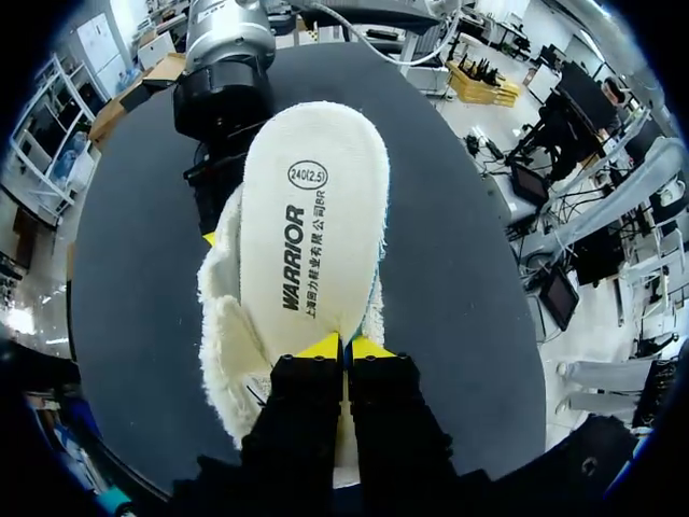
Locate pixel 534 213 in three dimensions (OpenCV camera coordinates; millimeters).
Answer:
(900, -186, 805)

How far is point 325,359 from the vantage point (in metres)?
0.086

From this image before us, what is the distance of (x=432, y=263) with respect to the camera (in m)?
0.213

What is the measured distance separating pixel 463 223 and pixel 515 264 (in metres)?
0.088

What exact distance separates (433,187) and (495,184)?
82.6 cm

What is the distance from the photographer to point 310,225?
9.2 centimetres

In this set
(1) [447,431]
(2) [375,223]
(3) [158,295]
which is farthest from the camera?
(3) [158,295]

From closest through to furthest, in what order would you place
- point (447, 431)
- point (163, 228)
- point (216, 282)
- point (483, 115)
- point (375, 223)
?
point (375, 223) < point (216, 282) < point (447, 431) < point (163, 228) < point (483, 115)

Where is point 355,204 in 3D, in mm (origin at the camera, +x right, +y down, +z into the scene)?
(3, -18, 85)

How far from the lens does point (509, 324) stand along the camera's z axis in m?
0.198

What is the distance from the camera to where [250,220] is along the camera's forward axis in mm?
99

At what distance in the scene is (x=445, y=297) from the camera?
0.667ft

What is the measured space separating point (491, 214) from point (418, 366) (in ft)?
0.647

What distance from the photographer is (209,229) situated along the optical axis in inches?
7.09

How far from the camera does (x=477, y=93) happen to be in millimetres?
1392

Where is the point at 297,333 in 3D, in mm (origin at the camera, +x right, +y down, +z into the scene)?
(-25, 42, 111)

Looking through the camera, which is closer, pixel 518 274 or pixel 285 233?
pixel 285 233

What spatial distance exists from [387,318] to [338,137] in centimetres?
15.8

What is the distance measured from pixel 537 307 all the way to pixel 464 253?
81.4cm

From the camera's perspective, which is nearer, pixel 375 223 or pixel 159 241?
pixel 375 223

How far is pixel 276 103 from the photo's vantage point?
0.888ft

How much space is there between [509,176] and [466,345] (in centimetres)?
101.8
